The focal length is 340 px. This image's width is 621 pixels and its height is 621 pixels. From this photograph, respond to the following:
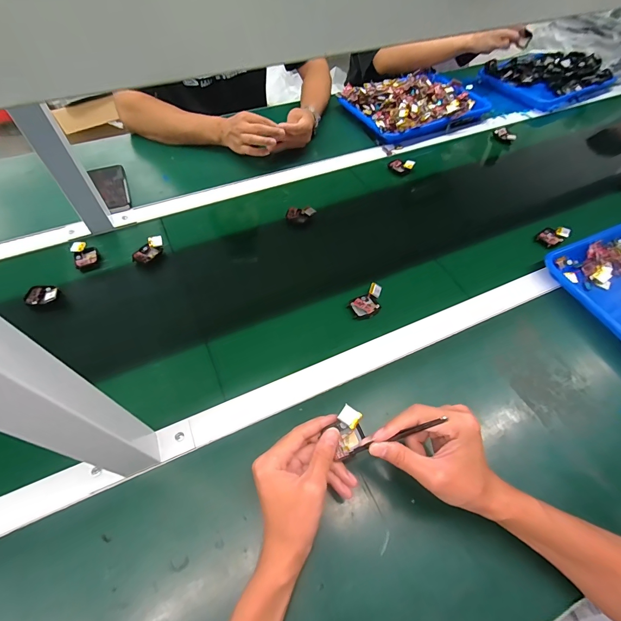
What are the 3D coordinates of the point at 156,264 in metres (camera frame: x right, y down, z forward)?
(-0.262, -0.079, 0.571)

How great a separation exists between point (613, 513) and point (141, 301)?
67.3cm

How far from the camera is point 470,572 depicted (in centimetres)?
34.4

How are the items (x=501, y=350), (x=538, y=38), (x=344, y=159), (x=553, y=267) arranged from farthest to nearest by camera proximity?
(x=538, y=38) > (x=344, y=159) > (x=553, y=267) > (x=501, y=350)

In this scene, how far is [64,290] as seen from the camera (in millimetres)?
534

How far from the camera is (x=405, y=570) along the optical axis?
343mm

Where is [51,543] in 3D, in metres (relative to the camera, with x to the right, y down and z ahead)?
(-0.264, 0.238, 0.344)

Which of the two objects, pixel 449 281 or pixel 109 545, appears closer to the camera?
pixel 109 545

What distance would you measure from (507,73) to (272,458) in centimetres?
121.1

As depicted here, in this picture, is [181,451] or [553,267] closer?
[181,451]

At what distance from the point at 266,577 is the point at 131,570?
5.94 inches

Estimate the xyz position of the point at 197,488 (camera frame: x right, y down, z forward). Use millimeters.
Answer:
(-126, 198, 374)

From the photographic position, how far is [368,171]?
0.726 meters

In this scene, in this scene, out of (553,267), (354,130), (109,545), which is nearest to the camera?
(109,545)

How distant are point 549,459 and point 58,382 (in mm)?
515

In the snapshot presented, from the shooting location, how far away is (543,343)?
1.613ft

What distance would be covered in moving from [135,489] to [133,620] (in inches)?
4.41

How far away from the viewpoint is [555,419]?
1.413 feet

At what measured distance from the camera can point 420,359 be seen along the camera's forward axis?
0.478 meters

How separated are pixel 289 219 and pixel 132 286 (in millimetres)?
293

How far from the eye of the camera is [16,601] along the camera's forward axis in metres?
0.320

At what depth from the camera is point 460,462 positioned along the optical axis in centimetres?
30.8

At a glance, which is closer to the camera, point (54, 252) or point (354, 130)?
point (54, 252)
